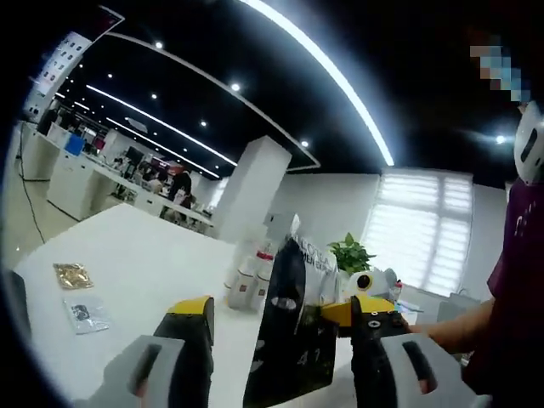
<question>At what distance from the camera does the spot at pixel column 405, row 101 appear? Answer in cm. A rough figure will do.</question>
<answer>134cm</answer>
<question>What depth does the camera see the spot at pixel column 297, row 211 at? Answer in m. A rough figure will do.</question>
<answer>3.46m</answer>
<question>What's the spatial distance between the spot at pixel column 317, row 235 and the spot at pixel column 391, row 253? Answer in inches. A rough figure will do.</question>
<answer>50in</answer>
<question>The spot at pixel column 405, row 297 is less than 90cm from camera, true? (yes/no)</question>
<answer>no</answer>
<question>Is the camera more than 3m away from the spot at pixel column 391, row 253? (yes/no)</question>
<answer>no</answer>
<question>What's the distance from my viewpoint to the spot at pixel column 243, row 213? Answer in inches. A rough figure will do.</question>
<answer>113in</answer>
